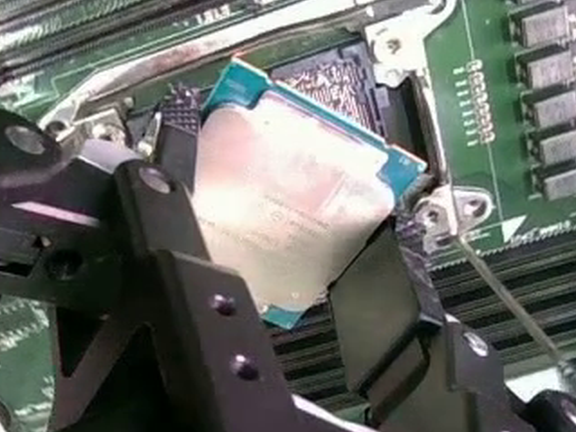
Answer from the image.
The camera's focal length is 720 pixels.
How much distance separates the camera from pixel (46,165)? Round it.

Around 10 cm

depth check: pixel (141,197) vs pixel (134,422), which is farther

Pixel (141,197)

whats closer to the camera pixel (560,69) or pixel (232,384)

Pixel (232,384)

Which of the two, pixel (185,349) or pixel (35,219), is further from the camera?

Pixel (35,219)

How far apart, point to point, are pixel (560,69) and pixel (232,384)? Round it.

Around 13 cm

